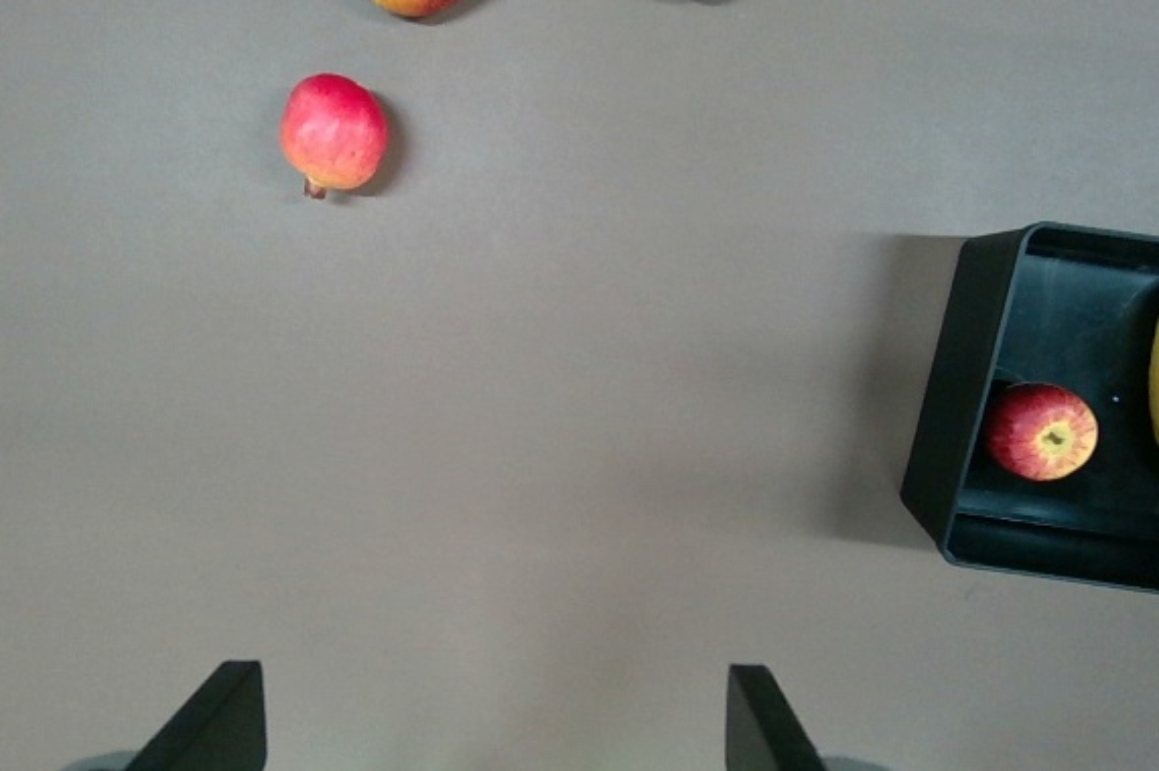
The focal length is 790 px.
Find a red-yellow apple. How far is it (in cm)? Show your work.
Location: (1040, 429)
Edges: (1040, 384), (1040, 479)
Apparent size = 479 - 384 = 95 px
Real size ~ 7.1 cm
Depth = focal length * real size / apparent size = 790 * 7.1 / 95 = 59.0 cm
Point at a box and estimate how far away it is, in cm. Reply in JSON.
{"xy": [1054, 303], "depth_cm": 61.5}
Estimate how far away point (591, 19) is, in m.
0.58
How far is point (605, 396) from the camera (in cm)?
64.4
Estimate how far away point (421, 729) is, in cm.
71.9
